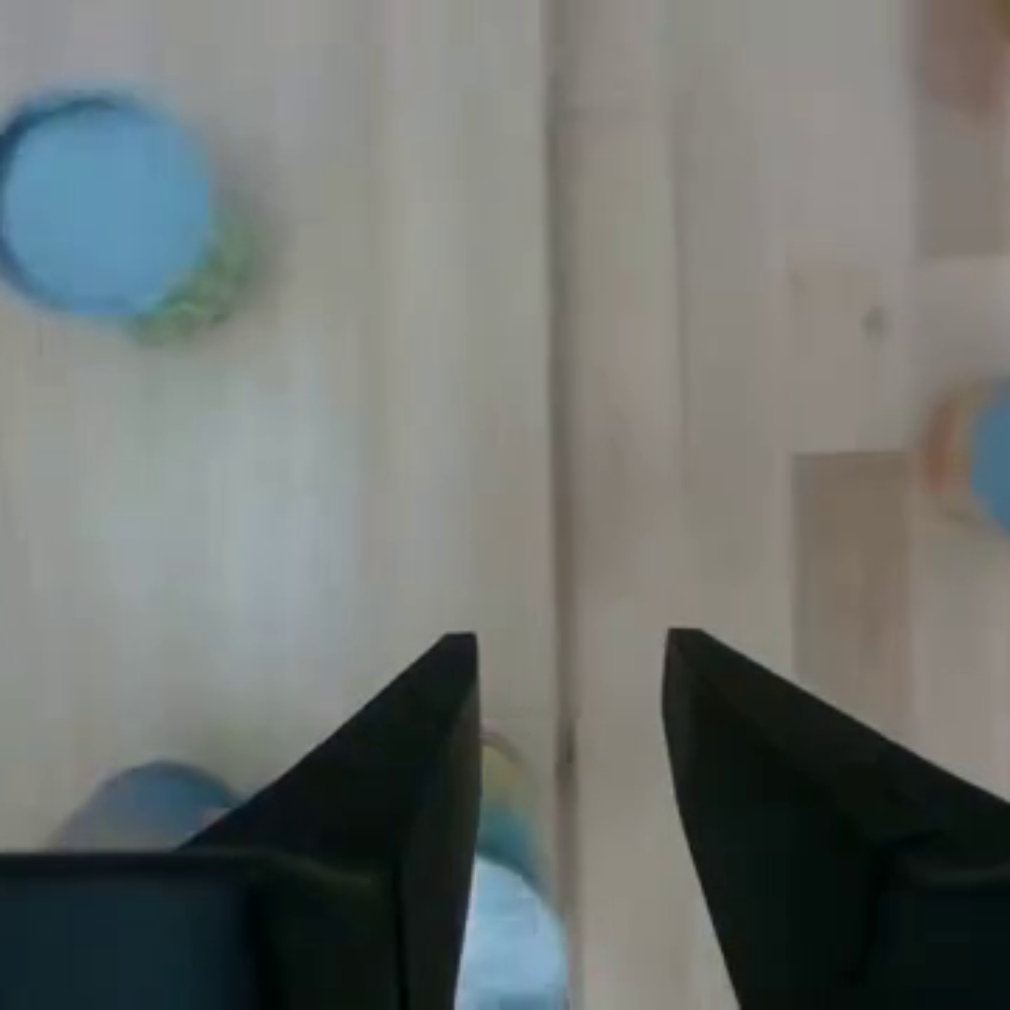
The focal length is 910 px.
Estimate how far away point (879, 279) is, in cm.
35.0
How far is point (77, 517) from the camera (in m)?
0.313
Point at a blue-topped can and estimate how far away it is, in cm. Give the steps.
Location: (113, 234)
Edges: (83, 316), (151, 105)
Size in the image = sqrt((151 - 83)^2 + (316 - 105)^2) = 222 px
Physical size: about 6.1 cm
Depth = focal length * physical size / size in the image = 910 * 6.1 / 222 = 25.0 cm
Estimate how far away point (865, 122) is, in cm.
34.6
